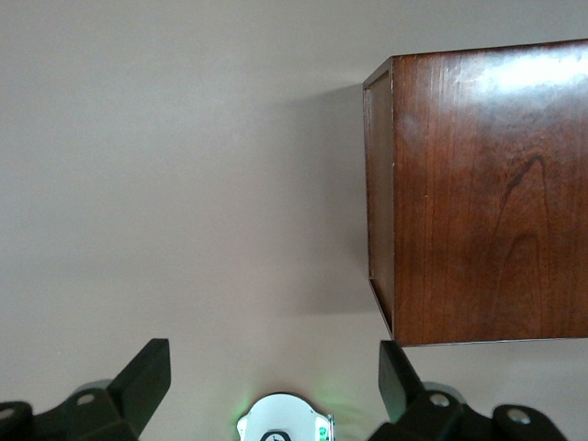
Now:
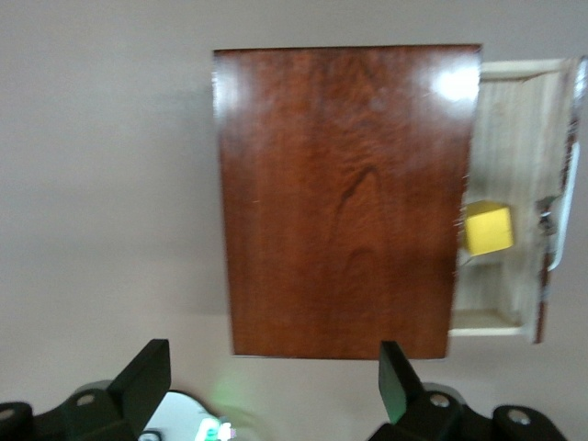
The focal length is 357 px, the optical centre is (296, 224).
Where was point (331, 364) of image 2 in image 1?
[437, 354]
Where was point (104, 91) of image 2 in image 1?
[218, 104]
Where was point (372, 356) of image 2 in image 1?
[530, 336]
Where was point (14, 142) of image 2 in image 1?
[129, 159]
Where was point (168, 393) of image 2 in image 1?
[278, 395]
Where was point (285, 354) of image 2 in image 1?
[446, 340]
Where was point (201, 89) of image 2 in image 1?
[314, 96]
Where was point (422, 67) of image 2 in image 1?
out of view
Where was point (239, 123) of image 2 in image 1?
[414, 123]
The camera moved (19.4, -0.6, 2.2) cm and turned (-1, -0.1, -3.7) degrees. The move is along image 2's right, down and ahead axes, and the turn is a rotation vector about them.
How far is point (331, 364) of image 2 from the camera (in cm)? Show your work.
In image 1: (437, 354)
Lens distortion: small
With the camera's turn undone = (437, 354) rotated by (1, 0.1, 3.7) degrees = (428, 356)
Shift in x = 428 - 331 = 97 px
Pixels from centre = 428 - 296 = 132 px
Depth = (focal length * move right - pixels from centre * move ahead) / shift = (357 * 19.4 - 132 * 2.2) / 97 = (6925.8 - 290.4) / 97 = 6635.4 / 97 = 68.4 cm
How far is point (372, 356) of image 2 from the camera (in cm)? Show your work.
In image 1: (530, 336)
Lens distortion: small
With the camera's turn undone = (530, 336) rotated by (1, 0.1, 3.7) degrees = (522, 344)
Shift in x = 522 - 372 = 150 px
Pixels from centre = 522 - 296 = 226 px
Depth = (focal length * move right - pixels from centre * move ahead) / shift = (357 * 19.4 - 226 * 2.2) / 150 = (6925.8 - 497.2) / 150 = 6428.6 / 150 = 42.9 cm
